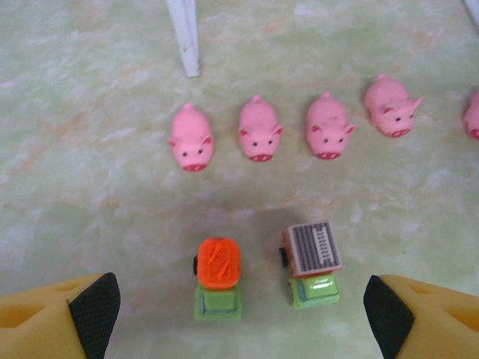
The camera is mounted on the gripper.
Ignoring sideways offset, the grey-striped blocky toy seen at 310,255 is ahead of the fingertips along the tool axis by 5.9 cm.
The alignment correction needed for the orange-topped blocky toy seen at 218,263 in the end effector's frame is 1.4 cm left and 5.3 cm down.
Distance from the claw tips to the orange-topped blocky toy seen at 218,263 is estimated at 7.9 cm.
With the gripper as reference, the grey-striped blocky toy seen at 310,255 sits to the right.
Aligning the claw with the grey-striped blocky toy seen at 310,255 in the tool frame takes 3.9 cm right and 4.9 cm down.
